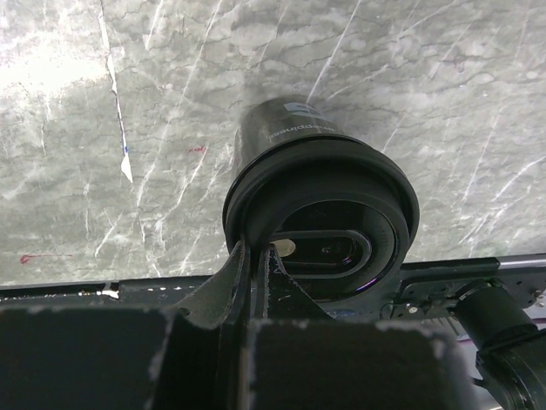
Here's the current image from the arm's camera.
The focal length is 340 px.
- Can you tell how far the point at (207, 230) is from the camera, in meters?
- about 0.289 m
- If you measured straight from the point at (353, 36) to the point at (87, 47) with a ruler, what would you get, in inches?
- about 6.3 in
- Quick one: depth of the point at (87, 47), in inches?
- about 7.7 in
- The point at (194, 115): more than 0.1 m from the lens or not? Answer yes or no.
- yes
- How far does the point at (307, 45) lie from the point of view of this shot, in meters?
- about 0.215 m
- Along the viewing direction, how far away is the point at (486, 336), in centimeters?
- about 34.8 cm
